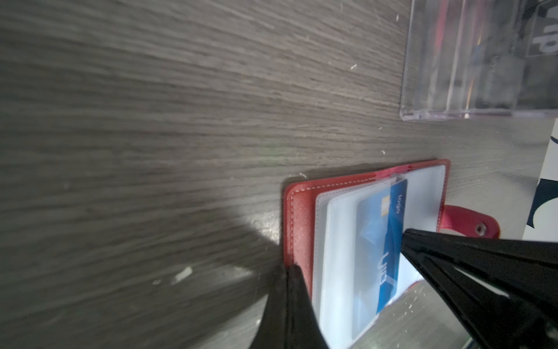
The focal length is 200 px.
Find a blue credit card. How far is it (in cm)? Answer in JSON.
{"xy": [380, 211], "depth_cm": 12.1}
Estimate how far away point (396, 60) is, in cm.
11.3
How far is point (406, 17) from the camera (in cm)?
11.1
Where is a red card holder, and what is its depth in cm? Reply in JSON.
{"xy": [471, 223], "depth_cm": 15.0}
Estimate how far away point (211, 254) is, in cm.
7.8
